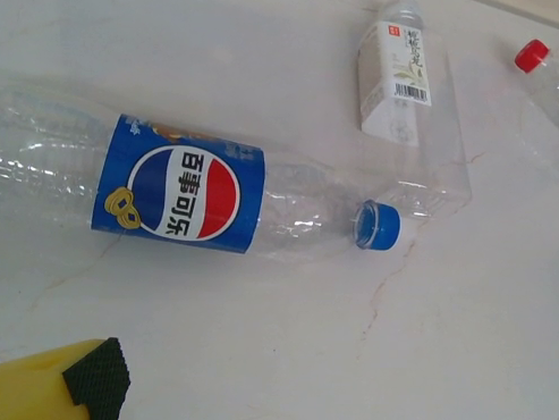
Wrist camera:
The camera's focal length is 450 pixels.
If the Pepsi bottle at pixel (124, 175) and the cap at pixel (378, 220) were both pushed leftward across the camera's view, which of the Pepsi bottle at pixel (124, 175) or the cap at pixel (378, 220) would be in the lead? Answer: the Pepsi bottle
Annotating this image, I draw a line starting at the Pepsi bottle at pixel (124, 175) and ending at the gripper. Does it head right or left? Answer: right
